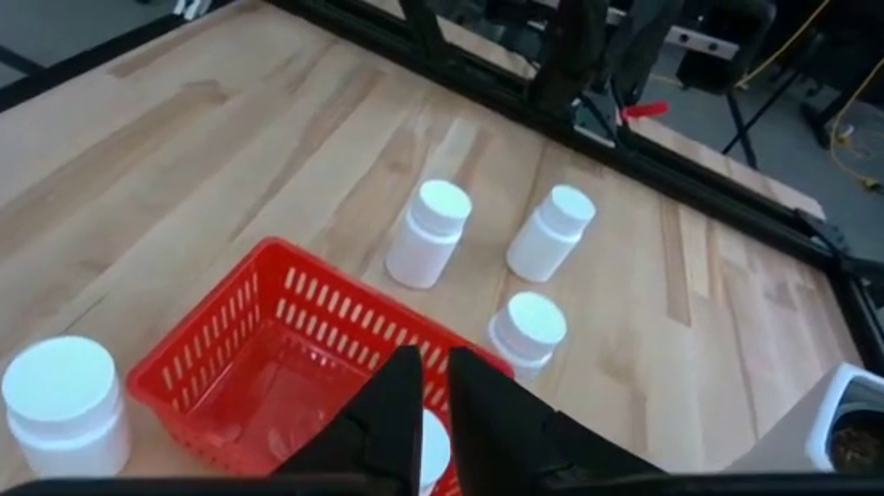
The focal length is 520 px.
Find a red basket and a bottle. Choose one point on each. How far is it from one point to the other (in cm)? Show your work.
Red basket: at (273, 352), depth ≈ 30.1 cm
Bottle: at (436, 216), depth ≈ 32.6 cm
Offset across the image ≈ 12.6 cm
Depth offset = 32.6 - 30.1 = 2.5 cm
Straight-line distance = sqrt(offset across the image^2 + depth offset^2) = sqrt(12.6^2 + 2.5^2) = 12.8 cm
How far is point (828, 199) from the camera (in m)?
2.831
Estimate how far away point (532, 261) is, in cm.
40.2
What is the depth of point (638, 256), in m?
0.483
